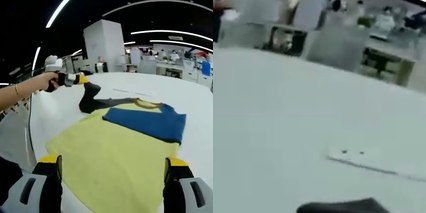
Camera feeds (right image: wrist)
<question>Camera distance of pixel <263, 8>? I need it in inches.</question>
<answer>91.8 in</answer>
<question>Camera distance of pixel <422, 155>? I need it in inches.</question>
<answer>16.2 in</answer>
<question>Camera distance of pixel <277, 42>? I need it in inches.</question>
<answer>112.8 in</answer>
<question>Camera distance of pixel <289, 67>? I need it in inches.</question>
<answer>32.6 in</answer>
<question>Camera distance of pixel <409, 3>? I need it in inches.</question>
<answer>226.4 in</answer>
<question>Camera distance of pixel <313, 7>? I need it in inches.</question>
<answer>84.9 in</answer>
